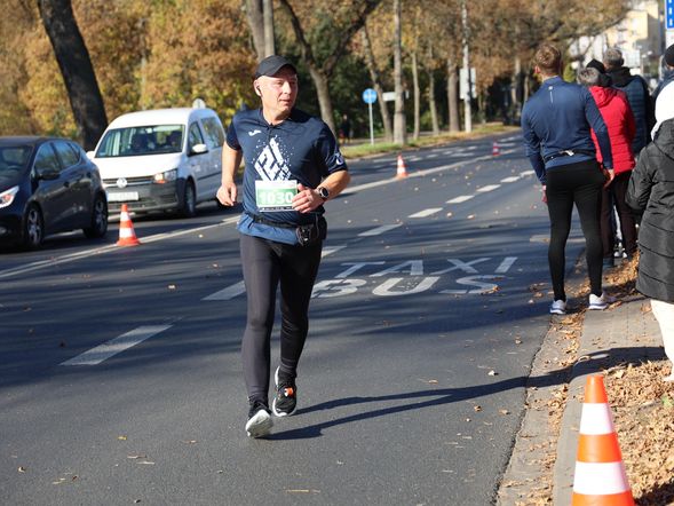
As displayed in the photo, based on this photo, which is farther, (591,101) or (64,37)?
(64,37)

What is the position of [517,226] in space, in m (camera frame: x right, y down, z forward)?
(2.49, -0.37, 18.99)

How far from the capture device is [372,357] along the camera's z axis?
29.8 ft

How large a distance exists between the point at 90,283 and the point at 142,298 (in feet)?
5.21

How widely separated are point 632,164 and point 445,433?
6.21 meters

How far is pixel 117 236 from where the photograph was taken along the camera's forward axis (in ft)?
67.9

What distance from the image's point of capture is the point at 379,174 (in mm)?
37371

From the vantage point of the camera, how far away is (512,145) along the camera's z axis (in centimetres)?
5566

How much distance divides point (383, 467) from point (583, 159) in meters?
4.66

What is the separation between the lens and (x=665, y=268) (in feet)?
23.0

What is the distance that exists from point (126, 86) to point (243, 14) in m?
6.65

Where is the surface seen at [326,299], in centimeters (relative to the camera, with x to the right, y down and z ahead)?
(-9, 41, 1213)

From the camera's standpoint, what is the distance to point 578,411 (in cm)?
677

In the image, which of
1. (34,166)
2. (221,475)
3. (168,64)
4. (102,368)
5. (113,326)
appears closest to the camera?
(221,475)

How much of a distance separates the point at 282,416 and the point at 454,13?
65.6m

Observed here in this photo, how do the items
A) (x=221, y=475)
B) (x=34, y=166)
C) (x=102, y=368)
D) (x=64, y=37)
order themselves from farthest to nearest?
(x=64, y=37) > (x=34, y=166) > (x=102, y=368) > (x=221, y=475)

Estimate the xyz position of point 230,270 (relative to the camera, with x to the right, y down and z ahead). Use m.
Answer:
(-1.14, 0.19, 14.79)

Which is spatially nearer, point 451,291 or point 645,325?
point 645,325

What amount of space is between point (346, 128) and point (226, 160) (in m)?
72.2

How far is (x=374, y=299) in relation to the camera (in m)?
12.0

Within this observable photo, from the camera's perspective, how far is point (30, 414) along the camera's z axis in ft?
25.1

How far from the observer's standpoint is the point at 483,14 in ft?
245

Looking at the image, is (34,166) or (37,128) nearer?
(34,166)
